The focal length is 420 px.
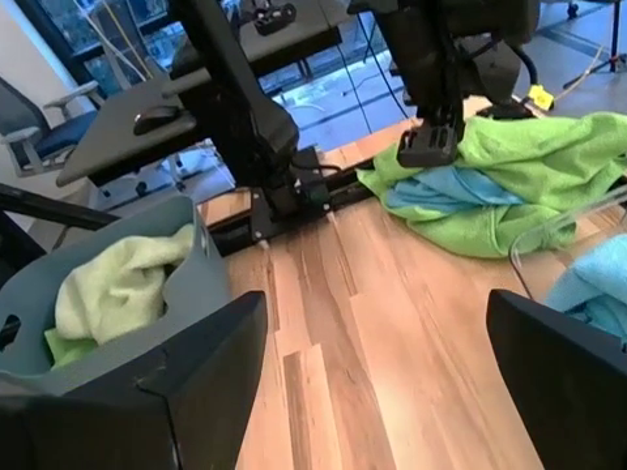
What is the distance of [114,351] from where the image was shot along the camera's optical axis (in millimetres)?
482

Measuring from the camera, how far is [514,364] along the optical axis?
8.9 centimetres

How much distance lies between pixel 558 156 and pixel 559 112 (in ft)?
6.37

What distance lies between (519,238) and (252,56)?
0.74 metres

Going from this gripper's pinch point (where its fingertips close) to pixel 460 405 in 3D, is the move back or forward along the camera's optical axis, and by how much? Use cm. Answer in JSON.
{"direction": "forward", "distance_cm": 24.8}

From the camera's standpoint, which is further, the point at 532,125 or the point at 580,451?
the point at 532,125

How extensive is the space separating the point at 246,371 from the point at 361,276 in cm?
43.1

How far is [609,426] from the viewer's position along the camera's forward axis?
62mm

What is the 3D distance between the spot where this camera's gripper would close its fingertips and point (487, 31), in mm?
305

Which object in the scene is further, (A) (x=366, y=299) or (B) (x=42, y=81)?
(B) (x=42, y=81)

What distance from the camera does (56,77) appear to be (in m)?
3.21

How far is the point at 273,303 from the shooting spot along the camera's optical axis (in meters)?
0.54

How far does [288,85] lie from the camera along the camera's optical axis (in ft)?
11.77

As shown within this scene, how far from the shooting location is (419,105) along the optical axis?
0.42 meters

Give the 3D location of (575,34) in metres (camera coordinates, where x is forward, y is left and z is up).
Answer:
(2.595, -1.687, 1.293)

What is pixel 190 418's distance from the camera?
6.6cm

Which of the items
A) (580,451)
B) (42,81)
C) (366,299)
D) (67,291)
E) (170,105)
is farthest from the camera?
(42,81)

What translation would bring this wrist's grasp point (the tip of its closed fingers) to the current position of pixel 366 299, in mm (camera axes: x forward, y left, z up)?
(377, -44, -56)

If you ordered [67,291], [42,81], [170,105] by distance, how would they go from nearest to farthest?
[67,291] → [170,105] → [42,81]

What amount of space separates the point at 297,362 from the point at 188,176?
293.0 centimetres

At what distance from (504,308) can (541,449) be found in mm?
29

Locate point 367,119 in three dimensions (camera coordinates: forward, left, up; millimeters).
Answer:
(2769, -361, 760)

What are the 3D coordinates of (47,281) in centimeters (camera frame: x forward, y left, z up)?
(59.3, 35.8, -6.3)

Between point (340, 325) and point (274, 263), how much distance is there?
163mm

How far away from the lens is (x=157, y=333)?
483 mm

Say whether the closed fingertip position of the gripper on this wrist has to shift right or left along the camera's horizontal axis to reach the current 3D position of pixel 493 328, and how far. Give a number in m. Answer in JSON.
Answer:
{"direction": "right", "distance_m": 0.026}

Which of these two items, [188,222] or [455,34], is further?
[188,222]
